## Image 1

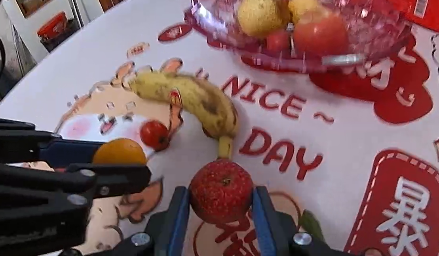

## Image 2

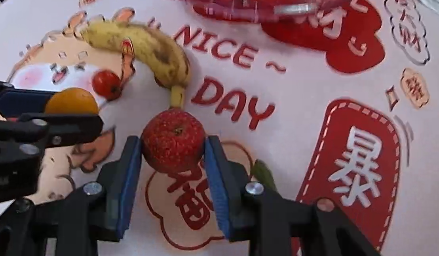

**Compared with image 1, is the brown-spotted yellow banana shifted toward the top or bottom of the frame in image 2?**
top

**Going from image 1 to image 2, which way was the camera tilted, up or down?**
down

